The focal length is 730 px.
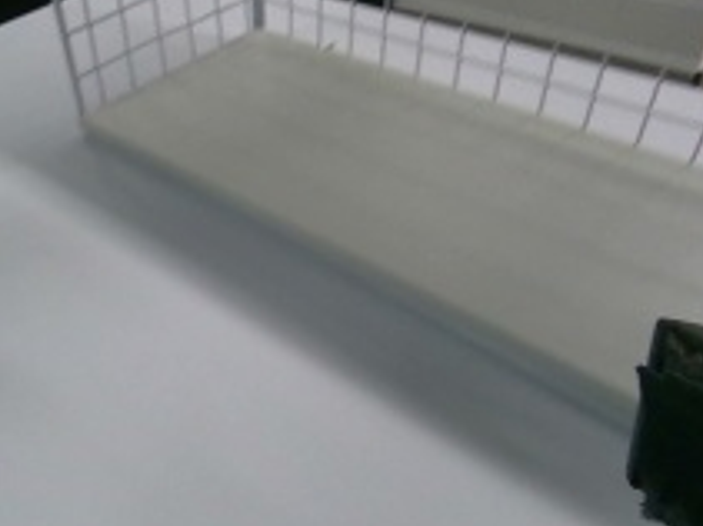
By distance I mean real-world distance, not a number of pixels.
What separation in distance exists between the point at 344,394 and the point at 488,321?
0.204 feet

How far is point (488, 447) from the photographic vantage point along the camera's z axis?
26.4 cm

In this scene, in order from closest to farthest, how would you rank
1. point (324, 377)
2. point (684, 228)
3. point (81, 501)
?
point (81, 501) < point (324, 377) < point (684, 228)

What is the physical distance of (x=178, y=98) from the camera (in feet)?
1.394

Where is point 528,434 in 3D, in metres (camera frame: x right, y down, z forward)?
(0.061, 0.061, 0.269)

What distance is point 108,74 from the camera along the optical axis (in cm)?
47.2

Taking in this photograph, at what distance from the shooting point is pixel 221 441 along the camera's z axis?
26.0 cm

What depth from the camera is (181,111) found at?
41.3 cm

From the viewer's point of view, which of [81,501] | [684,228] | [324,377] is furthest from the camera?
[684,228]

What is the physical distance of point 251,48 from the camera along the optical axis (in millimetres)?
477

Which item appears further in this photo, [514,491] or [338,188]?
[338,188]

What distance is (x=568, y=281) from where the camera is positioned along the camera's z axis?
1.021ft

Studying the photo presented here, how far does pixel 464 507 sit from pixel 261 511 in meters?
0.067

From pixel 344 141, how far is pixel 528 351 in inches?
6.24

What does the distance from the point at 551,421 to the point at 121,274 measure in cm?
19.2

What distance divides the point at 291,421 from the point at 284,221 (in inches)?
4.14

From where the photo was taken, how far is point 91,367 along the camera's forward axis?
284 millimetres

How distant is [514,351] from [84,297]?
0.603 ft

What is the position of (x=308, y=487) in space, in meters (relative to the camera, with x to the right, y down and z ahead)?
(-0.015, 0.078, 0.248)

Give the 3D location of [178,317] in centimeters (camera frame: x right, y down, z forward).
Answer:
(-7.5, 2.4, 30.7)

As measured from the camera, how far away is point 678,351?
0.090 meters

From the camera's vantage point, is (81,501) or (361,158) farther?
(361,158)

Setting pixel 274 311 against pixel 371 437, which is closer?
pixel 371 437
